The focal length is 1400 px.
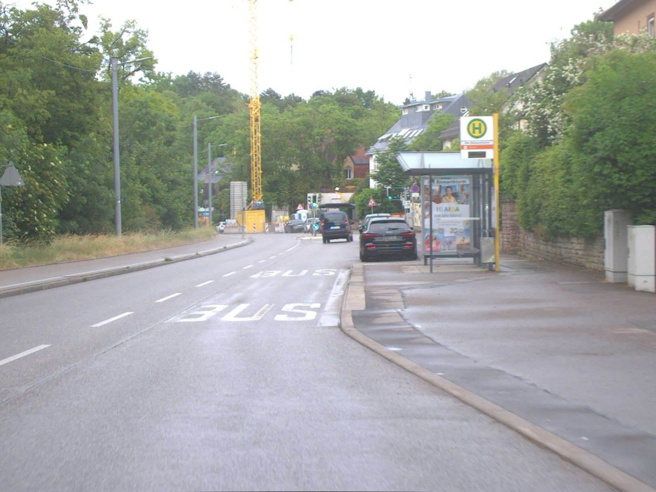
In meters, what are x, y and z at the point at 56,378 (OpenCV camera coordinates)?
(-2.49, 1.21, 12.84)

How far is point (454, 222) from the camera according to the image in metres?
36.2

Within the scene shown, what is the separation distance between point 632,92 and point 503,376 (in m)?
12.5

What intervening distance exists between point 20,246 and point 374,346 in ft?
90.0

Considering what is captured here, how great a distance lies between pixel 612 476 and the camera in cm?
800

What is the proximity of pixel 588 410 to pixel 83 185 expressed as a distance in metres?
54.1

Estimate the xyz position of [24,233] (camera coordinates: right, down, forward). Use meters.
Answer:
(-10.19, -0.42, 47.05)

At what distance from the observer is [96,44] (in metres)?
78.3

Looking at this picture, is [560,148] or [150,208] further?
[150,208]

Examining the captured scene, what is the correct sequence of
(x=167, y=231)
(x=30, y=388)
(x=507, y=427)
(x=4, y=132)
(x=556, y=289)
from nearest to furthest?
(x=507, y=427)
(x=30, y=388)
(x=556, y=289)
(x=4, y=132)
(x=167, y=231)

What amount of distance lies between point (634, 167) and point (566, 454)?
15499mm

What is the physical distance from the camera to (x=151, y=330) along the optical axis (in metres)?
18.2

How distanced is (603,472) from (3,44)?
58974 millimetres

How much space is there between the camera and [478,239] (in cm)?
3624

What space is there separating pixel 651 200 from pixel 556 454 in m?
15.8

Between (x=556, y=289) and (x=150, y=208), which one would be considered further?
(x=150, y=208)

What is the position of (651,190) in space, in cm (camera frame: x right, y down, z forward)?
(535, -91, 2337)

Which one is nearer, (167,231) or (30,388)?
(30,388)

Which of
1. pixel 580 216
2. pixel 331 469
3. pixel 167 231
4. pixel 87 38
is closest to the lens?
pixel 331 469

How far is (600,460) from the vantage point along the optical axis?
8.41 metres

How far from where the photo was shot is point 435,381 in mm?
12663

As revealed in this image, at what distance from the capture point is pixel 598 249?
3081cm

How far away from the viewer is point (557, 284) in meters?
24.2
